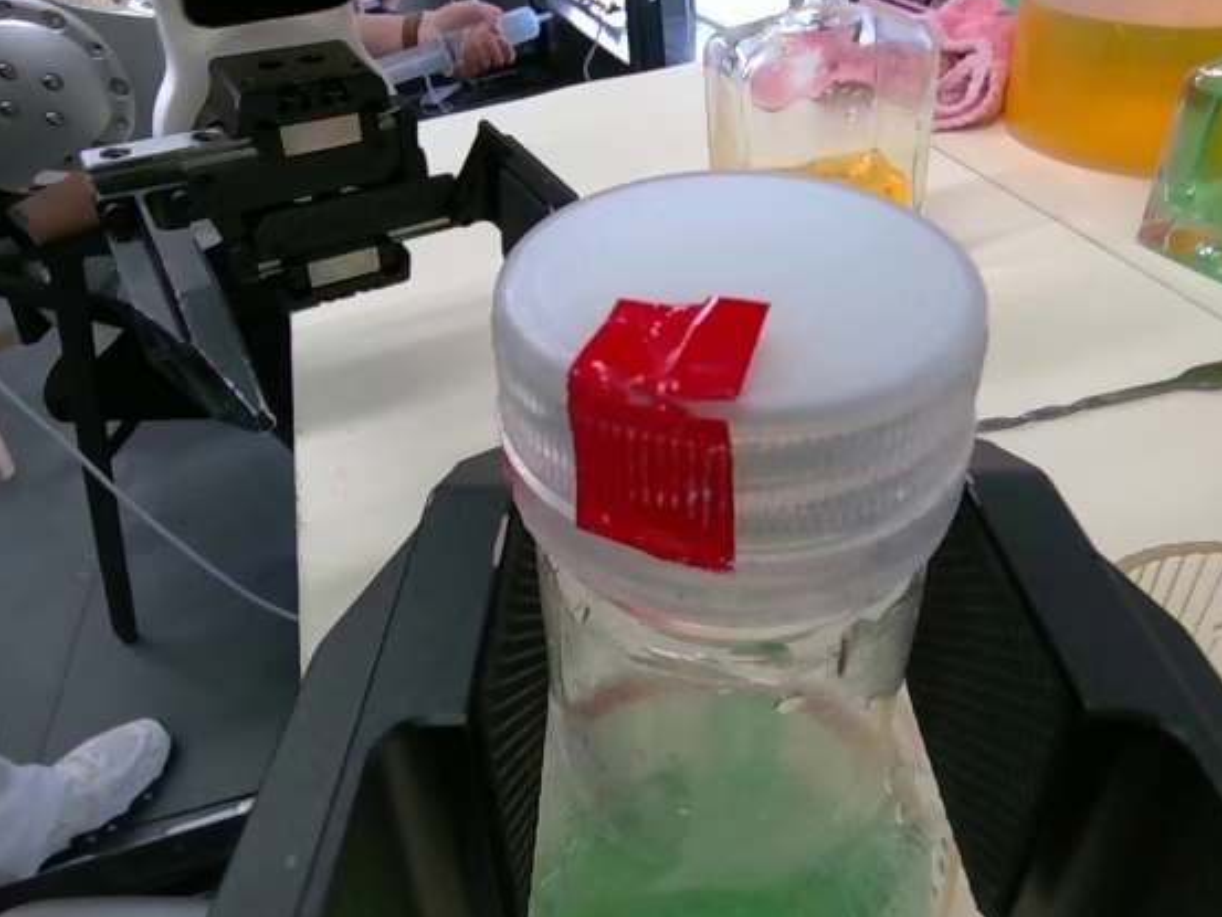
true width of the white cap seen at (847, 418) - 3 centimetres
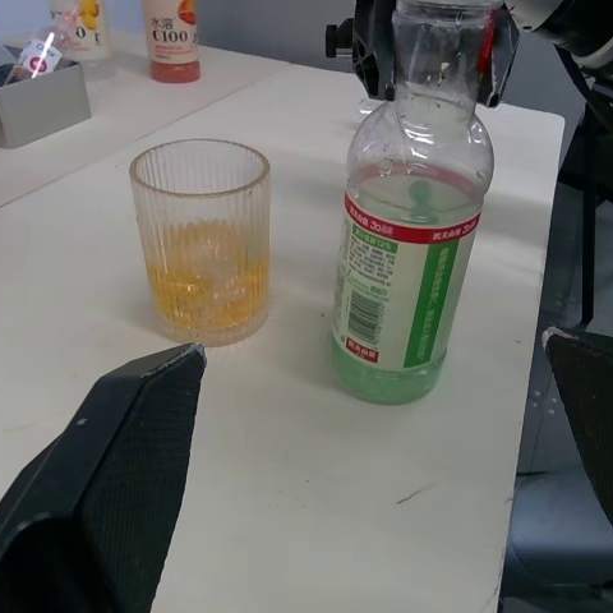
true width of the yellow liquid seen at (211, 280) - 6 centimetres
